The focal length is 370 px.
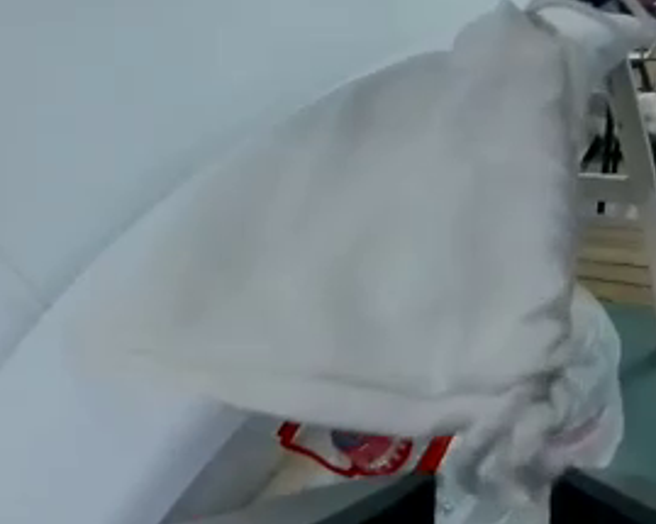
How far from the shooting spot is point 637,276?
33.99 inches

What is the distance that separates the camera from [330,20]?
82.3 centimetres

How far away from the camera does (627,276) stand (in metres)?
0.888

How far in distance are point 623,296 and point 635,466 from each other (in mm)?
564

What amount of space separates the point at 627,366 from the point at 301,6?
1.149 meters

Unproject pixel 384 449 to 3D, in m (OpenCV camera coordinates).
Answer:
(0.046, 0.190, 0.352)

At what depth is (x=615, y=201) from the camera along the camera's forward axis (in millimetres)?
530

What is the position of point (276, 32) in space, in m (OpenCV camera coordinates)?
(-0.138, -0.475, 0.765)

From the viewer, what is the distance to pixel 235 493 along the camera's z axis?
18.02 inches

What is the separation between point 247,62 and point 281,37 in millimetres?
98

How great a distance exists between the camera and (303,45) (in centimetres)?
79.9

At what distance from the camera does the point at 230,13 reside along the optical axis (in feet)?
2.332

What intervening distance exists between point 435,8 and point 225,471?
48.66 inches

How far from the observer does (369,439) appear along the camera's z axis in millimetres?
349

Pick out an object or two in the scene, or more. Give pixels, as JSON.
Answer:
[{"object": "bag", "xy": [359, 249]}]
